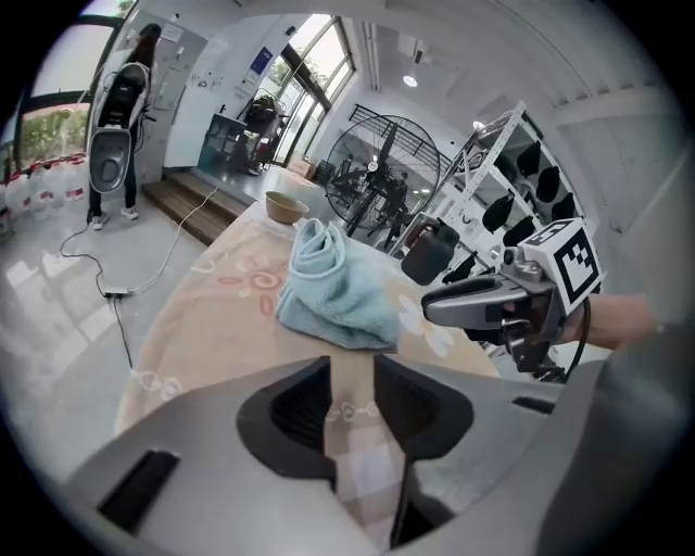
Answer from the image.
Report the point-to-point distance between the spot at (352, 180) and the spot at (218, 196).
1. 154.4 cm
2. 101.9 cm
3. 67.2 cm
1. 154.4 cm
Who is nearer to the camera, the spot at (352, 180) or the spot at (239, 278)?
1. the spot at (239, 278)
2. the spot at (352, 180)
1. the spot at (239, 278)
From where this photo was taken, how far away is the spot at (339, 124)?
1. 721.8 cm
2. 187.4 cm
3. 460.5 cm
4. 293.8 cm
3. 460.5 cm
The spot at (290, 129) is how far from the spot at (339, 124)?
1. 203.7 cm
2. 336.9 cm
1. 203.7 cm
What's the camera's distance to the spot at (460, 162)?
1. 54.8 cm
2. 107.3 cm
2. 107.3 cm
What's the straight distance from the spot at (280, 380) over to the spot at (239, 278)?
1. 30.1 cm
2. 9.8 cm
3. 17.2 cm
4. 52.8 cm
3. 17.2 cm
Please tell me the depth of the spot at (280, 380) as seen from the camera.
1. 7.2 cm
2. 3.3 cm
1. 7.2 cm
